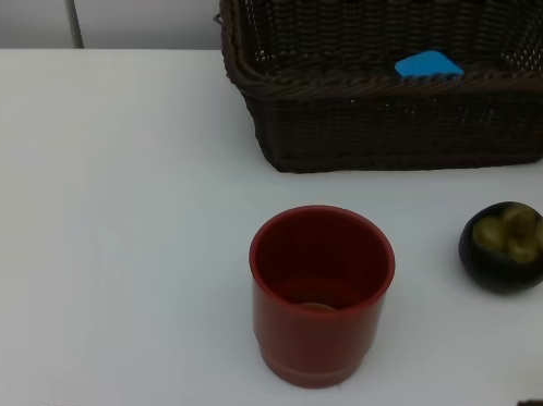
> Along the image's horizontal, which way should someone push the blue eraser at (x=431, y=62) to move it toward the red cup at (x=320, y=258), left or right?
left
> If you pan a magnifier downward starting at the photo's top edge, which of the red cup at (x=320, y=258) or the blue eraser at (x=431, y=62) does it pass over first?
the blue eraser
> If a laser pointer held at the red cup at (x=320, y=258) put its dot on the blue eraser at (x=431, y=62), in which direction across the image was it shining, left or right?
right
